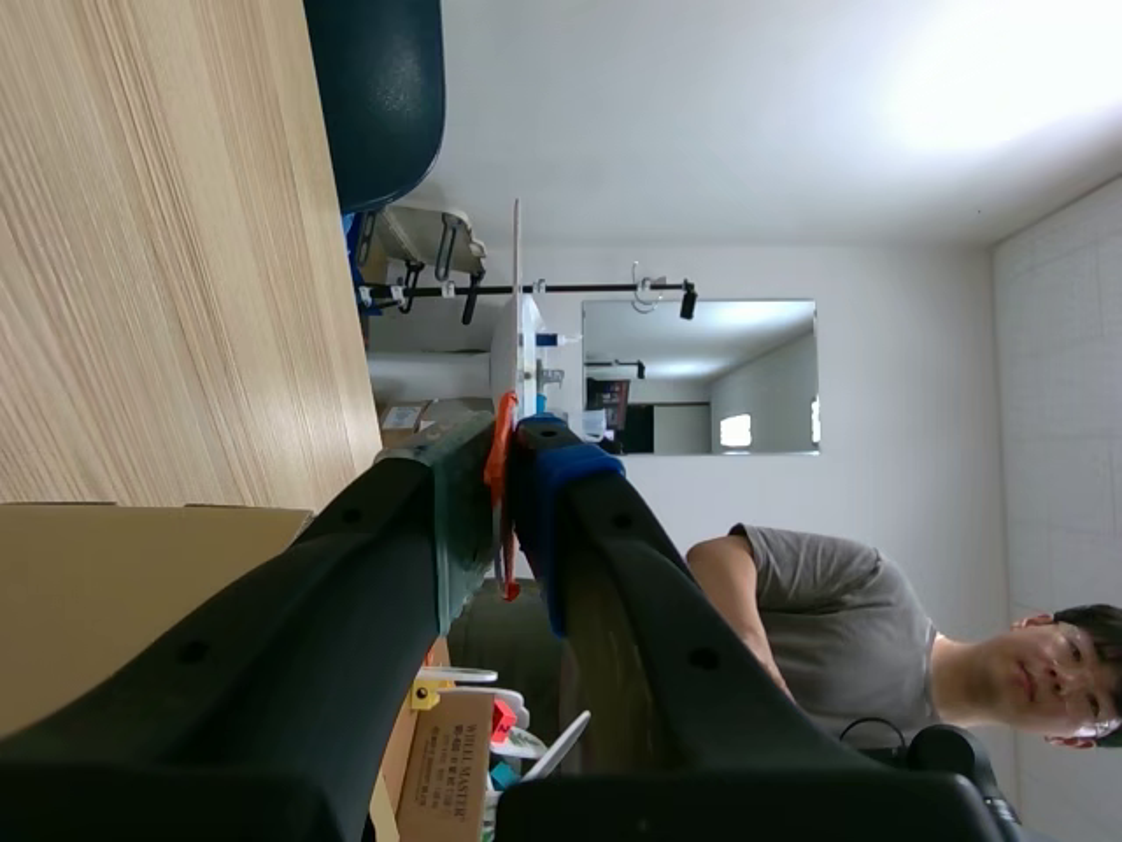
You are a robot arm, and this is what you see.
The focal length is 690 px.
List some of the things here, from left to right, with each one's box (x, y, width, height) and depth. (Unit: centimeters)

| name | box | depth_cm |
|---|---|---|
| cardboard box | [0, 503, 310, 232] | 16.9 |
| dark blue chair | [305, 0, 140, 214] | 49.4 |
| cardboard box | [379, 400, 51, 49] | 214.9 |
| cardboard box | [396, 693, 98, 149] | 65.7 |
| white plastic utensil | [417, 667, 81, 17] | 72.4 |
| white plastic utensil | [442, 686, 87, 42] | 77.9 |
| white plastic utensil | [491, 726, 56, 35] | 76.3 |
| white plastic utensil | [521, 710, 70, 71] | 80.5 |
| wall mirror | [582, 300, 238, 156] | 282.6 |

